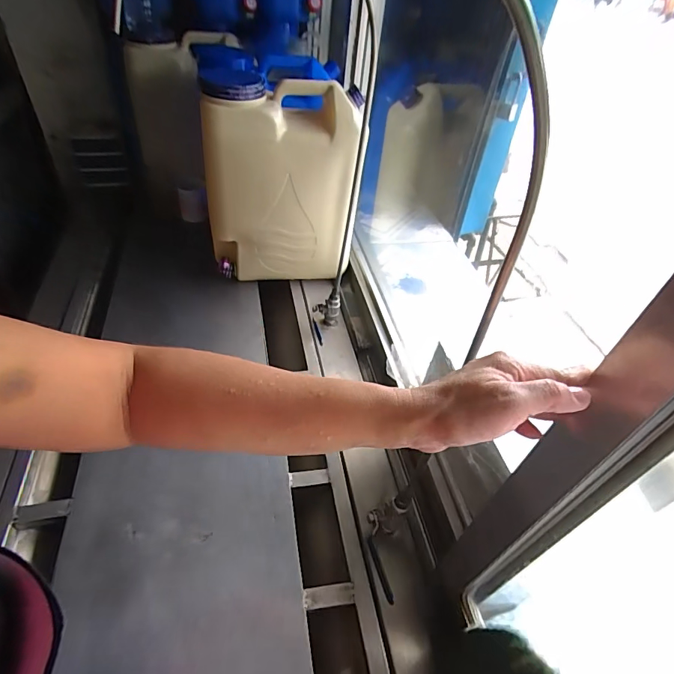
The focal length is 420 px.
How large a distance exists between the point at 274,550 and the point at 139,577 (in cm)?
18.4

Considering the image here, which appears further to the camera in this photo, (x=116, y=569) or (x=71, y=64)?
(x=71, y=64)

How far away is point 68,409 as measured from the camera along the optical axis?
0.259 meters

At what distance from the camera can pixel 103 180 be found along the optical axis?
53.03 inches

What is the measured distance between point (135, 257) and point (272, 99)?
99.8 cm

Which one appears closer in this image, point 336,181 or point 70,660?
point 70,660

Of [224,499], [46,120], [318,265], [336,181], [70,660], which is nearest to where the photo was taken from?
[70,660]

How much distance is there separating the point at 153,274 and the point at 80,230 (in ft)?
0.955

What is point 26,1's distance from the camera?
110.4 centimetres

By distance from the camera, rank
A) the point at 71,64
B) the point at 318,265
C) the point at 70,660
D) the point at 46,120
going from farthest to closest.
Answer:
the point at 46,120, the point at 71,64, the point at 318,265, the point at 70,660

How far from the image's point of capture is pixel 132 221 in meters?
1.464

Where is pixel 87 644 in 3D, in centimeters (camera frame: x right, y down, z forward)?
(-30.2, 37.3, 49.7)

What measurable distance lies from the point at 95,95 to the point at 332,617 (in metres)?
1.498

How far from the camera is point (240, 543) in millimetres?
607

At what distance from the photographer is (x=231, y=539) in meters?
0.610

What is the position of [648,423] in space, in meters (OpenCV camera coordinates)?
(0.198, 0.055, 0.278)

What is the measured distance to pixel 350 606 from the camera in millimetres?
570

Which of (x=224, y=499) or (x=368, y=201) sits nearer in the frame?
(x=224, y=499)

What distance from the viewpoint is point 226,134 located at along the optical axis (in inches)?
30.96

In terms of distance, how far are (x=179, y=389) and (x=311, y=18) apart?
1.264m

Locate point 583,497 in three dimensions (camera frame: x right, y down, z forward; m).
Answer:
(0.194, 0.127, 0.344)

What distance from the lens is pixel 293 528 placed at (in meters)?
0.626

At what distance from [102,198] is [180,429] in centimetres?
141.4
